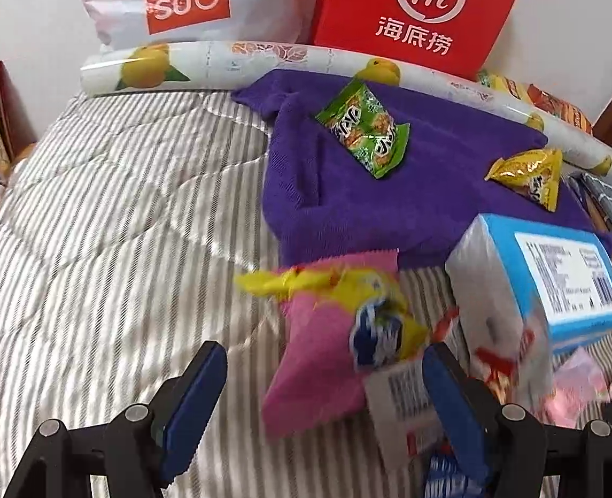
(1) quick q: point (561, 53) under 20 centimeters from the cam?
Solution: Nope.
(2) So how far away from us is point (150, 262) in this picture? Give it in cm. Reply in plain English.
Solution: Point (150, 262) has a depth from the camera of 19.3 centimeters.
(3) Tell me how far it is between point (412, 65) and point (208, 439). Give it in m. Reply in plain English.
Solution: The 3D distance between point (412, 65) and point (208, 439) comes to 0.394 meters.
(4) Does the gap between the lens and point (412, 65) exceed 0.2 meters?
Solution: Yep.
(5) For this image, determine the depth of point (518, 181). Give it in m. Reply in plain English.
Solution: The distance from the camera to point (518, 181) is 0.291 meters.
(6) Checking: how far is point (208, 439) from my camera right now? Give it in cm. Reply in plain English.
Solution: Point (208, 439) has a depth from the camera of 13.9 centimeters.
